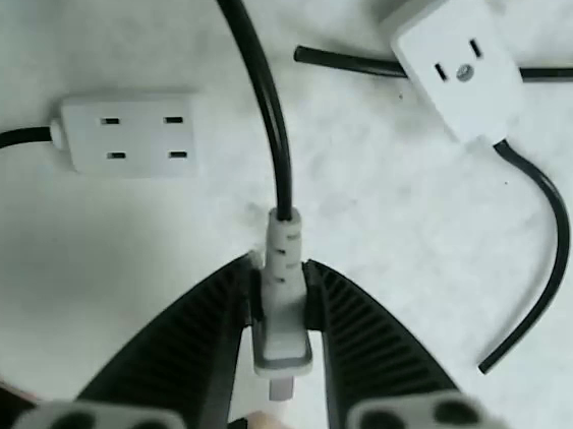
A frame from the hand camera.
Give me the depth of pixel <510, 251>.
0.194 meters, roughly.

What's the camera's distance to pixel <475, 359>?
It's 0.212 meters away.

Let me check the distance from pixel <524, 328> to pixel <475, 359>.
Somewhere around 0.026 meters.

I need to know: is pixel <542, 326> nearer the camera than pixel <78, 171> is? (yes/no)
no

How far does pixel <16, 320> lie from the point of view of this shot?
About 0.208 meters from the camera.

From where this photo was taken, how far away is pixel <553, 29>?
The camera is 0.164 meters from pixel <553, 29>.

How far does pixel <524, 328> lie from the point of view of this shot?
0.201 meters or so.

